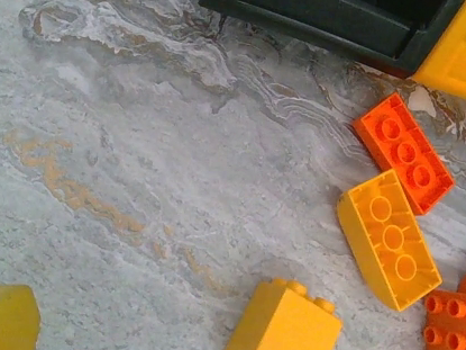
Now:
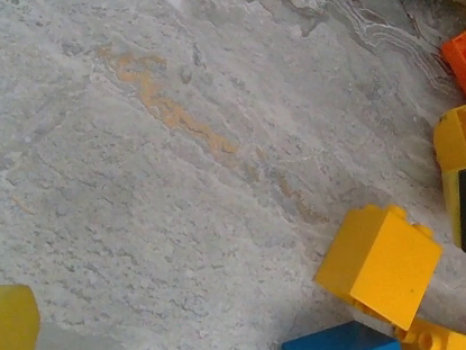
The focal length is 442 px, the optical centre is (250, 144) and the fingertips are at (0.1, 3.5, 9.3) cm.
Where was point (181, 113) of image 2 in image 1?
[86, 194]
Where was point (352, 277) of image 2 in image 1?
out of view
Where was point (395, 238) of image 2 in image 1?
[293, 315]
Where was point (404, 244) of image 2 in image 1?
[303, 321]
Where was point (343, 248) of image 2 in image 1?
[248, 323]
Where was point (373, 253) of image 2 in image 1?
[270, 332]
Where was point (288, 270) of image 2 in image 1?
[194, 347]
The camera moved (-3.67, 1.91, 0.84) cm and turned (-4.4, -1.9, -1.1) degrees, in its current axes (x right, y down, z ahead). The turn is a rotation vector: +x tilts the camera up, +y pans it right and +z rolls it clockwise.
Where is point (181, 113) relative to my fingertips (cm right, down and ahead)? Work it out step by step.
Match in image 1: (86, 194)
Lens distortion: small
Corrected for the turn = (86, 194) rotated by (4.4, 1.9, 1.1) degrees = (103, 157)
Shift in x = 103 − 181 = -78 px
Pixels from centre = 103 − 250 = -147 px
Depth = (focal length × move right − pixels from centre × move ahead) / shift = (442 × (-3.67) − (-147) × 0.84) / (-78) = (-1622.14 − (-123.48)) / (-78) = -1498.66 / (-78) = 19.2 cm
Right of the camera = (x − centre x) × depth / focal length = (181 − 250) × 19.2 / 442 = -3.0 cm
Down from the camera = (y − centre y) × depth / focal length = (113 − 144) × 19.2 / 442 = -1.3 cm
From the fingertips = (right, down, depth) − fingertips = (-3.0, -1.3, 19.2) − (0.1, 3.5, 9.3) = (-3.1, -4.8, 9.9) cm
If I closed now, would that point be between the fingertips? no
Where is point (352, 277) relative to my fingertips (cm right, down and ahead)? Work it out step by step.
Match in image 1: out of view, so can't triangulate
Depth by eye ≈ 17.6 cm
Right of the camera = (x − centre x) × depth / focal length = (352 − 250) × 17.6 / 442 = 4.1 cm
Down from the camera = (y − centre y) × depth / focal length = (277 − 144) × 17.6 / 442 = 5.3 cm
From the fingertips = (right, down, depth) − fingertips = (4.1, 5.3, 17.6) − (0.1, 3.5, 9.3) = (4.0, 1.8, 8.3) cm
If I closed now, would that point be between the fingertips? no
